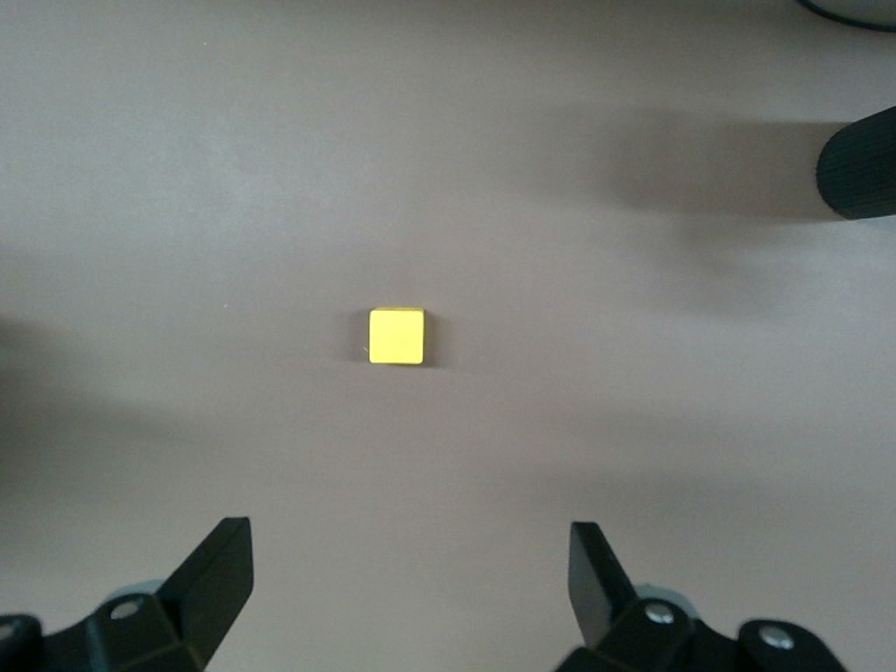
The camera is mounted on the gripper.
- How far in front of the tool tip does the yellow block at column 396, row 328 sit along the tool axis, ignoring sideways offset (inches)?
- 13 in
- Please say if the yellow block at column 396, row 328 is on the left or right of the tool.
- left
